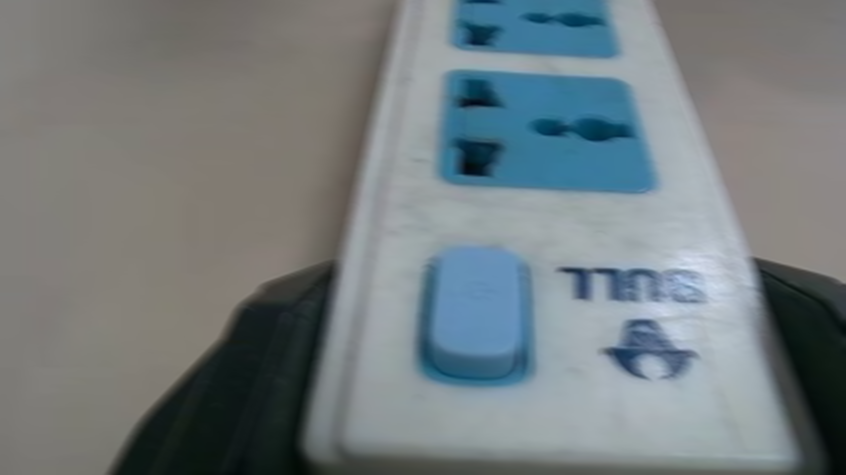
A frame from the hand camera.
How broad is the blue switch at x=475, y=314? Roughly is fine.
0.01 metres.

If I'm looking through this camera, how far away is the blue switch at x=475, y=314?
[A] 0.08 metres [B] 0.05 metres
A

